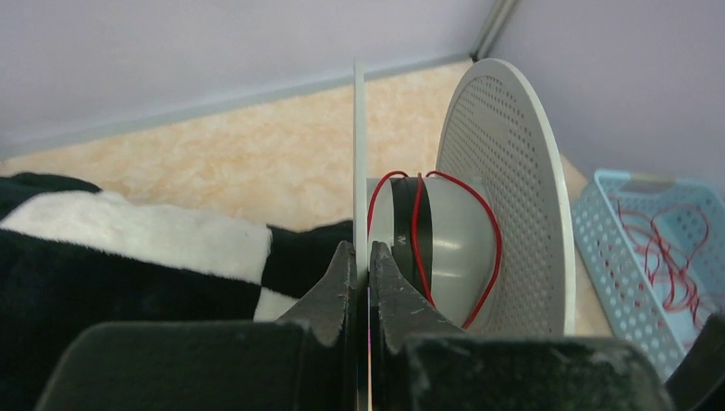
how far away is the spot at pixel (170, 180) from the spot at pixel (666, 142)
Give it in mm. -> 710 millimetres
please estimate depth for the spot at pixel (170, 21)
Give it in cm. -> 46.2 centimetres
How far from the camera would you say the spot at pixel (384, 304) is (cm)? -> 8.9 centimetres
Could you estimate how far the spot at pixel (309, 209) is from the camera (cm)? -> 49.9 centimetres
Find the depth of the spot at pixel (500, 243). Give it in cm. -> 17.6 centimetres
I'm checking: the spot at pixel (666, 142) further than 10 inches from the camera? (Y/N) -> Y
